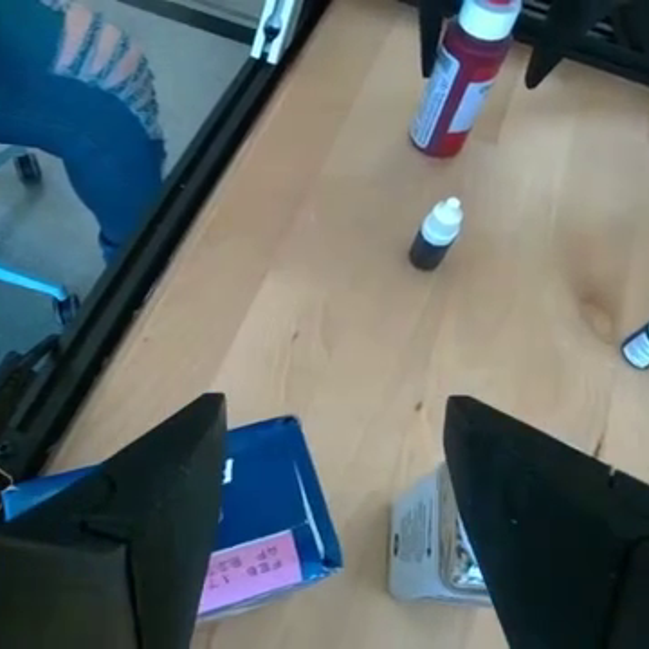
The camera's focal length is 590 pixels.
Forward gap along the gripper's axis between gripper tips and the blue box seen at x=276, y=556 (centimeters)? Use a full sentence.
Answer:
Along the gripper's pointing direction, the blue box seen at x=276, y=556 lies ahead of the fingertips by 1.0 cm.
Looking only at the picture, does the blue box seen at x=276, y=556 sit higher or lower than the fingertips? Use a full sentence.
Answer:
The blue box seen at x=276, y=556 is lower in the picture.
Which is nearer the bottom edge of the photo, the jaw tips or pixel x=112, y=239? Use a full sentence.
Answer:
The jaw tips are closer to the bottom edge than pixel x=112, y=239.
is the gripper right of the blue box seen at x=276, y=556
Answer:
yes
